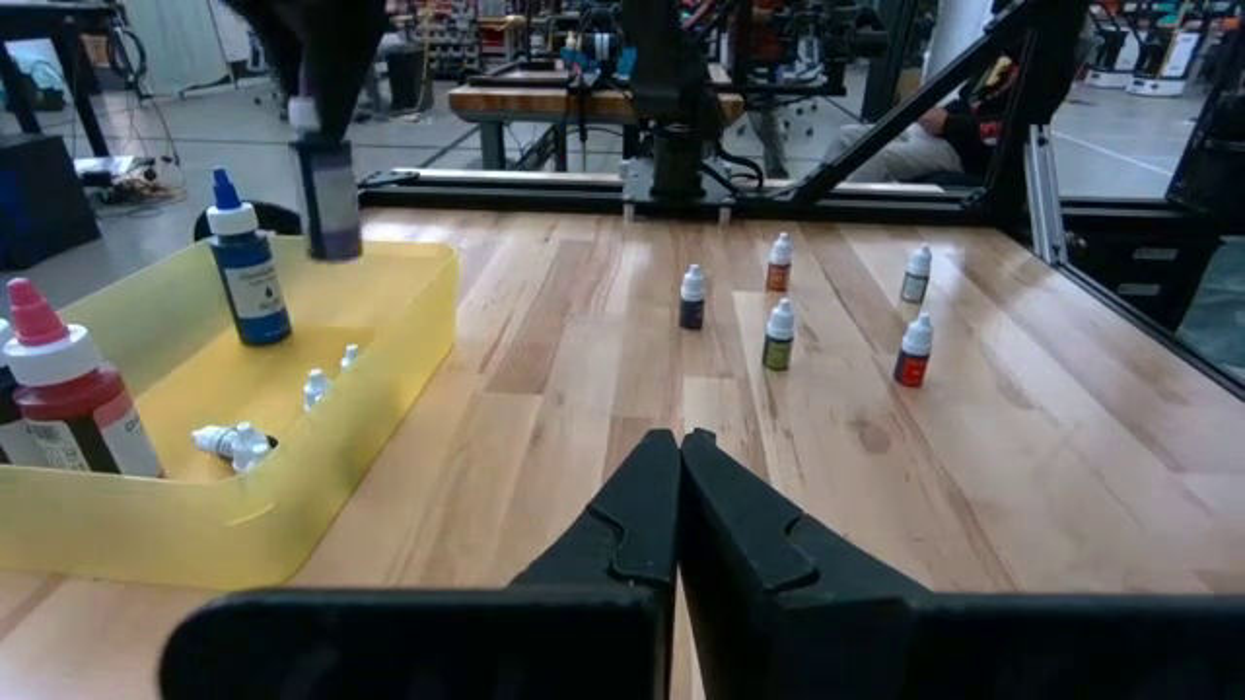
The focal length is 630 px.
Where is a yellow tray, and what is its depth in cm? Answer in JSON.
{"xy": [209, 527], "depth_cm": 24.4}
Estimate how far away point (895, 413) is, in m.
0.389
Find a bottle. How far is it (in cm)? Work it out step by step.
Location: (240, 245)
Edges: (216, 169), (270, 344)
Size in pixels = √((270 - 216)² + (344 - 169)²) = 183 px
Actual size ≈ 12.1 cm
Depth = focal length × actual size / size in pixels = 630 × 12.1 / 183 = 41.7 cm
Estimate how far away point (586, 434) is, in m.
0.362
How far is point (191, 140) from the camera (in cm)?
404.9
